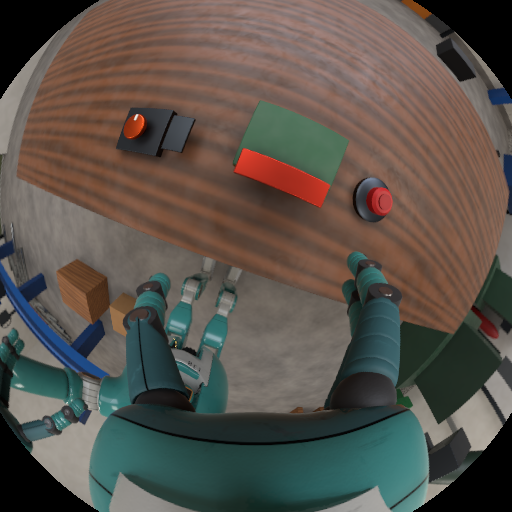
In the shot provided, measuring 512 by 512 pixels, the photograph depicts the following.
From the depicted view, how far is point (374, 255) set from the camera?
0.367 m

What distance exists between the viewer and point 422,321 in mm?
461

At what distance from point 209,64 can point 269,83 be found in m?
0.142

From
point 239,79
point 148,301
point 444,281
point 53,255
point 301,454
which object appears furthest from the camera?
point 53,255

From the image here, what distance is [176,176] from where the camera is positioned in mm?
311

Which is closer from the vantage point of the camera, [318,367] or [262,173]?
[262,173]

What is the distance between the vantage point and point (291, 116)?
22.0 cm

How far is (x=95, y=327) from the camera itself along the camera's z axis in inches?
59.74

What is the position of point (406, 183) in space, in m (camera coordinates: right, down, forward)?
(0.359, -0.173, 0.301)

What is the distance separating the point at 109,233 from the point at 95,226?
215mm

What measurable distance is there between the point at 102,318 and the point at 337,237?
2635 mm

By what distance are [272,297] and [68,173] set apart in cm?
146.3

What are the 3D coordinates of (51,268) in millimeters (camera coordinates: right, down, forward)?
(-3001, 183, 1407)

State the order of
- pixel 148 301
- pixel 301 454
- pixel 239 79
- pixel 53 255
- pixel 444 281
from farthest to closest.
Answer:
pixel 53 255 → pixel 444 281 → pixel 239 79 → pixel 148 301 → pixel 301 454

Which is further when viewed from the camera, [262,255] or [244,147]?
[262,255]

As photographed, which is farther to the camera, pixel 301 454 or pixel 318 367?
pixel 318 367

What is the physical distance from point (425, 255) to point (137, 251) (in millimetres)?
1771

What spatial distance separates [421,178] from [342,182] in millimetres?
254

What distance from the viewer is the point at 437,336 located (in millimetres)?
1044

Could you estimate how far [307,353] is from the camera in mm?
1705

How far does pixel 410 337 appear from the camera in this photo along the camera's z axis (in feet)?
4.566

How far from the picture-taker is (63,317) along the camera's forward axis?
5.767 ft

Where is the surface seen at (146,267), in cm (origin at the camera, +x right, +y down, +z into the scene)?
(-94.1, 9.9, 135.6)
